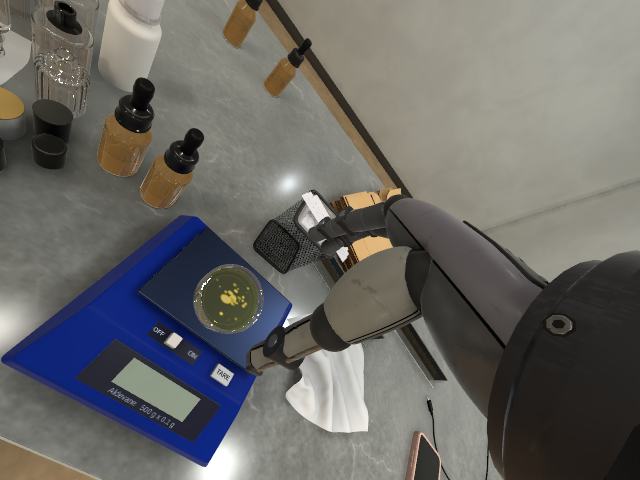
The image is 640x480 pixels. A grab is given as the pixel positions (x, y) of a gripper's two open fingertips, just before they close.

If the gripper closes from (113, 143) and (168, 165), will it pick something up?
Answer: No

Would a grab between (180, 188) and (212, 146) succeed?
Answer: Yes

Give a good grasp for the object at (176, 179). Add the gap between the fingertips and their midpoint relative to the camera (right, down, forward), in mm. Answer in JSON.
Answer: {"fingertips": [[139, 131], [218, 179]], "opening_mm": 67, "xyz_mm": [-119, -71, 221]}

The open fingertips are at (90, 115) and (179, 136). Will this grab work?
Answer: No

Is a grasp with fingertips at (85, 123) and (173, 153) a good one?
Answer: No

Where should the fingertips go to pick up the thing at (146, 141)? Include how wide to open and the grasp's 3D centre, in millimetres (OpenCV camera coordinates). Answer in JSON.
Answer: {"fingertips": [[90, 96], [174, 129]], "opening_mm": 56, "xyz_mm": [-148, -101, 205]}

